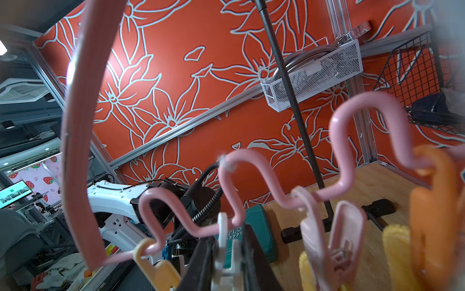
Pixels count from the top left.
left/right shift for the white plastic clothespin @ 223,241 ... 3 mm left
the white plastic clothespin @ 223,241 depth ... 88 mm
